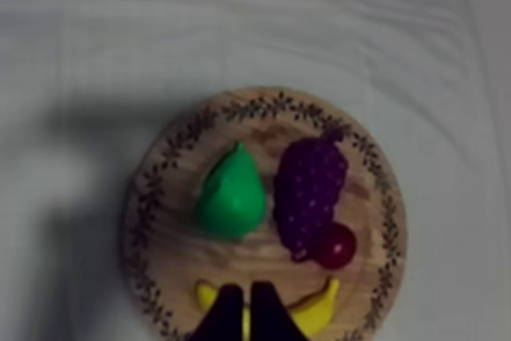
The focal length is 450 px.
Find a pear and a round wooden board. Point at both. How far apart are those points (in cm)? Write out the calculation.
Pear: pixel (231, 200), depth ≈ 38.6 cm
Round wooden board: pixel (265, 116), depth ≈ 45.4 cm
Gap in the image plane ≈ 8.8 cm
Depth gap = 45.4 - 38.6 = 6.8 cm
Total distance = sqrt(gap in the image plane^2 + depth gap^2) = sqrt(8.8^2 + 6.8^2) = 11.1 cm
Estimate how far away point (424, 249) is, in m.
0.514
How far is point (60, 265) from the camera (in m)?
0.381
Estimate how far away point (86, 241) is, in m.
0.391
